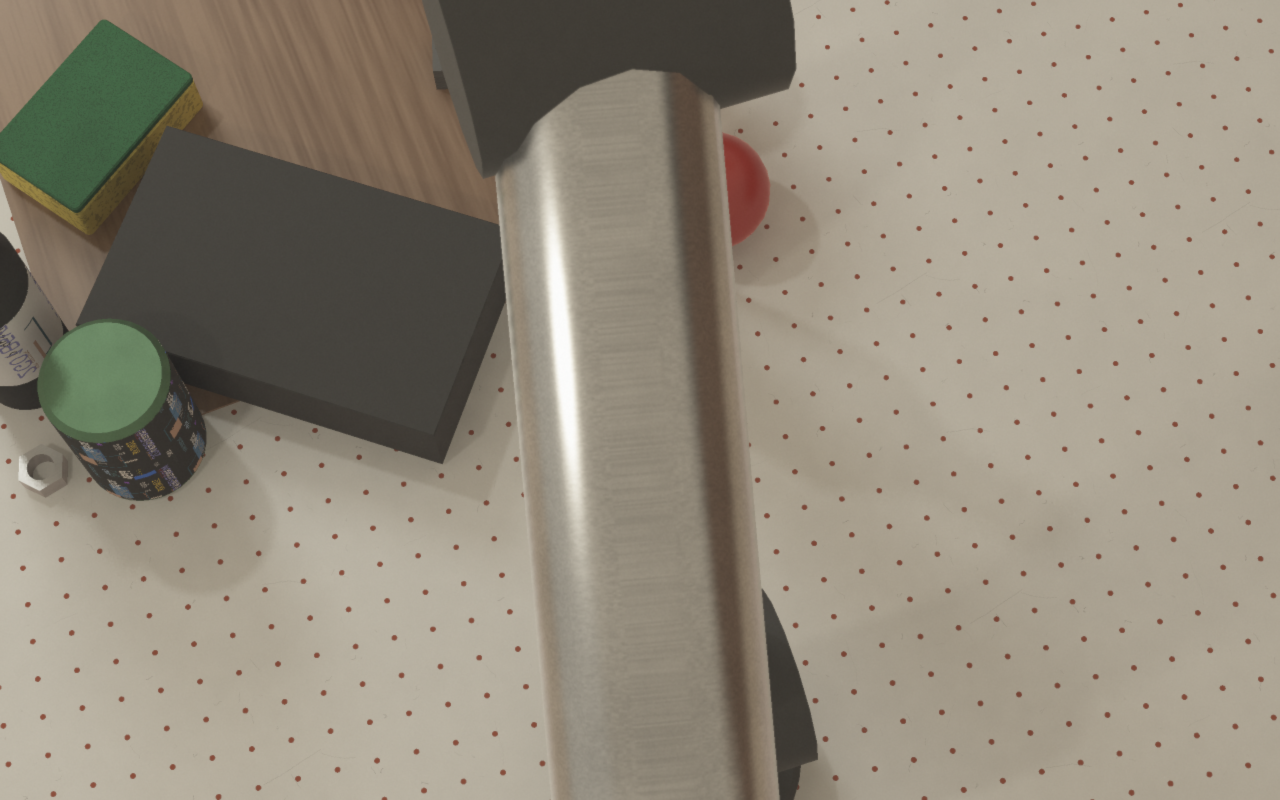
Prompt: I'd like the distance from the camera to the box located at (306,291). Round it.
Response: 1.3 m

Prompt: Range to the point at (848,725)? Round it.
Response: 1.3 m

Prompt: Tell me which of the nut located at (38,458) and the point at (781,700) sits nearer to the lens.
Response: the point at (781,700)

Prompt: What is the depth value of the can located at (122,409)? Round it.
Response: 1.2 m

